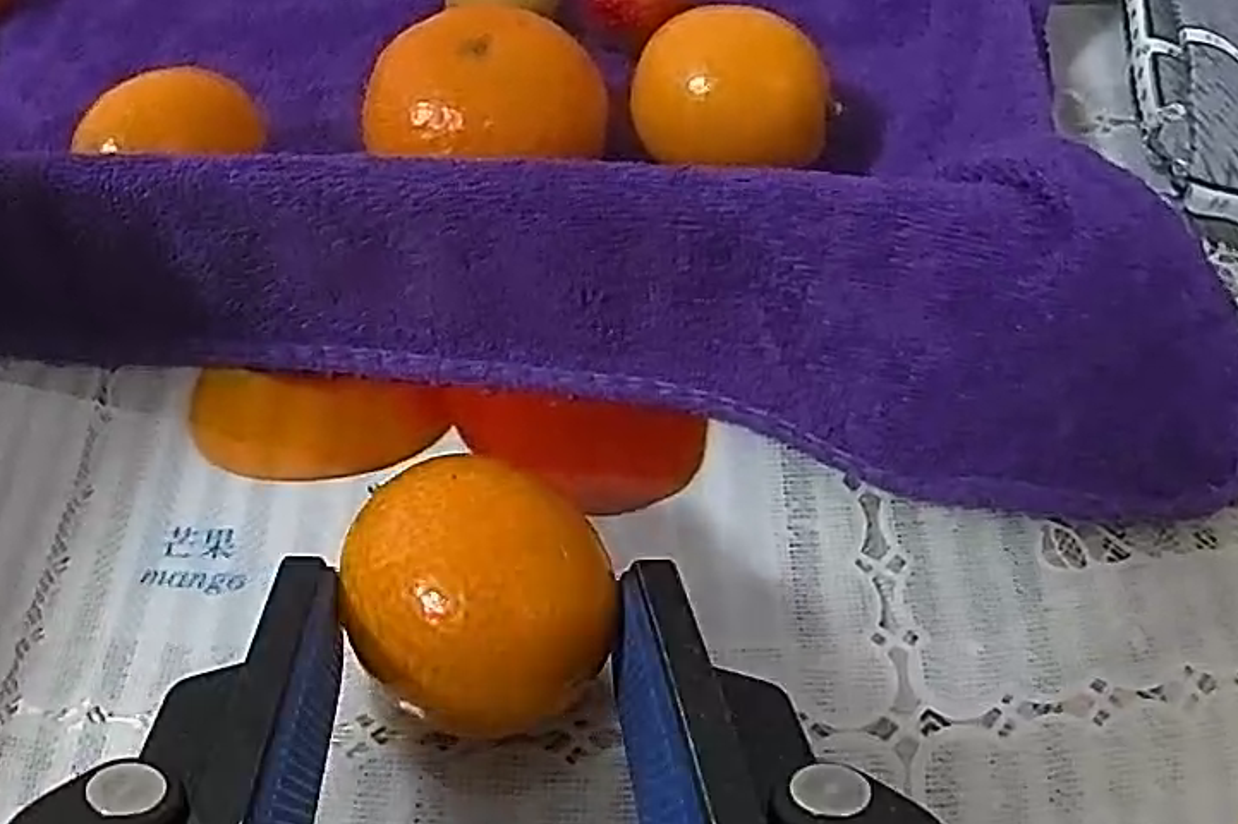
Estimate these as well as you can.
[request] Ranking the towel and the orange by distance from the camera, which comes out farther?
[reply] I think the towel.
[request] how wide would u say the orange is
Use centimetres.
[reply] It's about 3.2 centimeters across.
